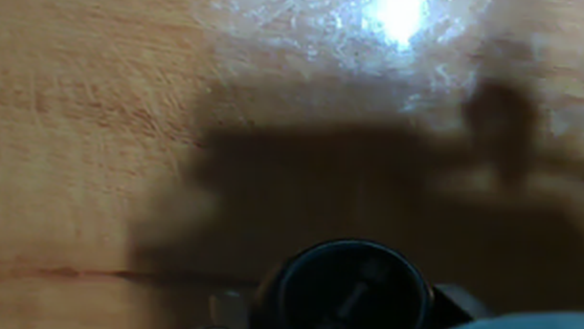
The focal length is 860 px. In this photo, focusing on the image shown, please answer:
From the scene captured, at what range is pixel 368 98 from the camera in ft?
1.267

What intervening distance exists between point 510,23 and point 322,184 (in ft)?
0.347

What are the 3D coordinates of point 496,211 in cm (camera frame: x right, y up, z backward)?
(8.8, -2.0, -39.1)

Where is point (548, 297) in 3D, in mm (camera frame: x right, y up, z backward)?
(109, -57, -395)

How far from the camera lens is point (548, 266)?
39.4cm

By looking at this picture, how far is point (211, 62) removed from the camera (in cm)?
38.6

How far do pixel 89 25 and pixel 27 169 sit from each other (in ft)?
0.241

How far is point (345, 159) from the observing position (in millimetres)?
390

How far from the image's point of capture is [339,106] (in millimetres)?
387

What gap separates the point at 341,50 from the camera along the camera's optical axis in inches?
15.10

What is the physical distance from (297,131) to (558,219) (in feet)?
0.383

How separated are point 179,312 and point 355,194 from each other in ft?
0.321

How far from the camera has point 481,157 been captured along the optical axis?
38.8cm

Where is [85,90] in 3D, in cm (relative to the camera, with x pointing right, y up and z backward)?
(-9.5, 3.4, -38.9)

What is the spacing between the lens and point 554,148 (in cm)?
38.7

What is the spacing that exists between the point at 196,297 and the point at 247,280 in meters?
0.025

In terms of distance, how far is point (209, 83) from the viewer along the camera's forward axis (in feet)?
1.270

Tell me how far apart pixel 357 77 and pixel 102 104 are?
11.6 centimetres
